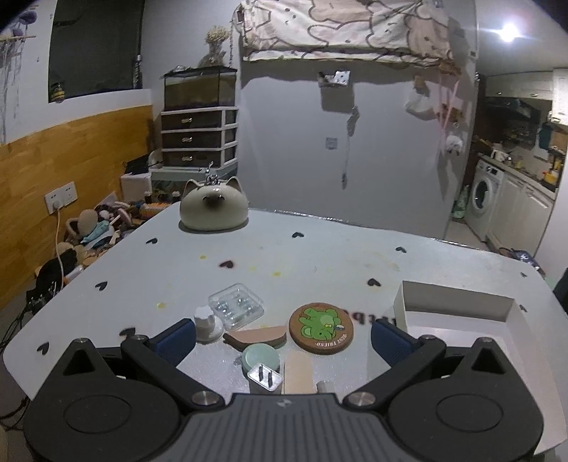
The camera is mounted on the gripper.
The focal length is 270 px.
Q1. As seen in the photo, which lies farther from the camera: the spot at (x=341, y=242) or the round cork coaster at (x=321, y=328)?
A1. The spot at (x=341, y=242).

Q2. Between the silver plug at (x=265, y=377) and the spot at (x=134, y=150), which is at greater depth?
A2. The spot at (x=134, y=150).

Q3. Tell me the distance from the viewpoint to the worktop at (x=320, y=256). Measure in metres.
A3. 0.562 m.

Q4. How far does the camera sit from the pale wooden block at (x=297, y=371), in metres?
A4. 0.312 m.

Q5. How do the spot at (x=481, y=361) and the bench at (x=360, y=317) compare, which is closer to the camera?
A5. The spot at (x=481, y=361).

Q6. Is the distance from the camera to the spot at (x=99, y=137) smaller than the distance from the camera to the white box at (x=458, y=306)?
A6. No.

Q7. How far from the worktop at (x=320, y=256) is the bench at (x=360, y=317), in metres?
A7. 0.186 m.

Q8. If you measured straight from the spot at (x=99, y=137) to the silver plug at (x=265, y=377) with a ruler, what would you get, in metres?
A8. 1.288 m.

